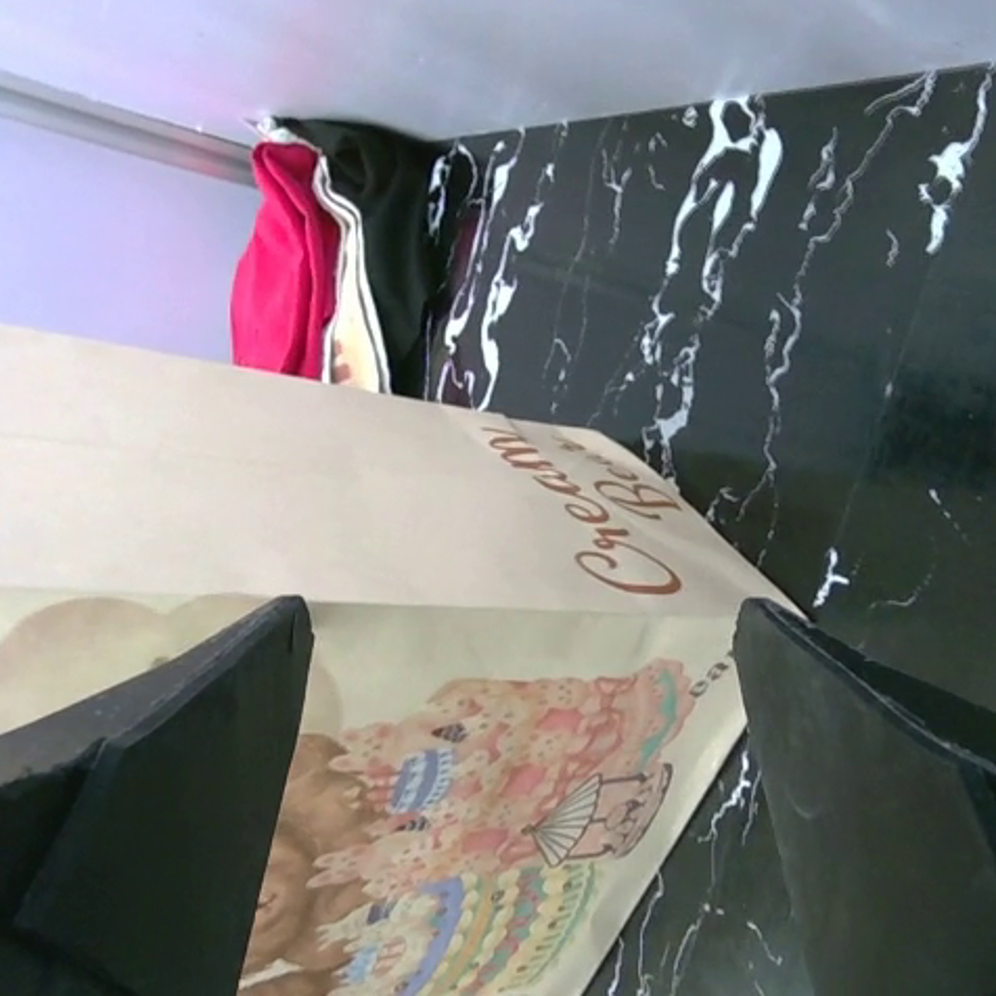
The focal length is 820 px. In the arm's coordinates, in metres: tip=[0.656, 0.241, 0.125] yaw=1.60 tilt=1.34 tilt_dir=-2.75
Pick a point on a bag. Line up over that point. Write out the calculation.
Bag: at (519, 722)
Where the gripper would land: (872, 640)
Gap right in the image ≈ -0.042 m
Gap up in the image ≈ -0.020 m
Image right, in the arm's axes = (cos(yaw), sin(yaw)) = (cos(1.60), sin(1.60)) = (-0.029, 1.000)
Image up, in the arm's axes = (-sin(yaw), cos(yaw)) = (-1.000, -0.029)
Move = gap right · image right + gap up · image up = -0.042 · (-0.029, 1.000) + (-0.020) · (-1.000, -0.029) = (0.021, -0.041) m
New position = tip + move = (0.656, 0.241) + (0.021, -0.041) = (0.677, 0.200) m
Distance to move = √(0.021² + (-0.041)²) = 0.046 m
Lined up before moving (within 0.02 m)? 0.046 ≥ 0.02, so no
